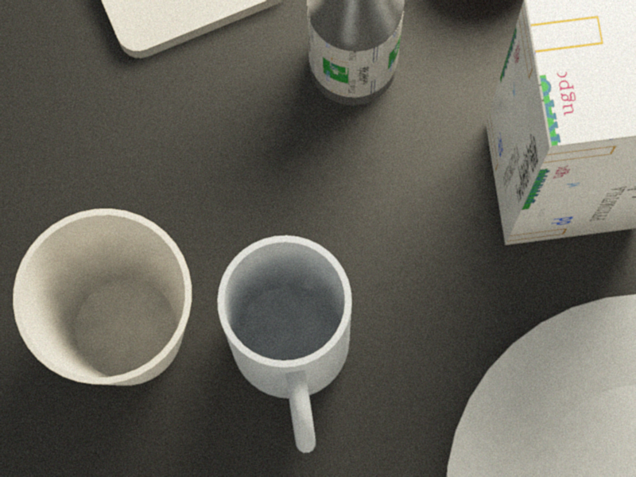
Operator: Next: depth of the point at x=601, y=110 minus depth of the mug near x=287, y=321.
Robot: -172 mm.
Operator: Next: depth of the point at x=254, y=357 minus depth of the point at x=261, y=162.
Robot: -141 mm.
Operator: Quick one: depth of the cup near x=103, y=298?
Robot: 905 mm.
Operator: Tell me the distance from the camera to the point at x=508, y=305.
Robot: 907 mm.
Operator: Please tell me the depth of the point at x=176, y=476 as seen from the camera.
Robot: 886 mm.
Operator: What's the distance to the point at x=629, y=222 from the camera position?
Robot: 900 mm.
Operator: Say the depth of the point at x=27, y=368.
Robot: 901 mm.
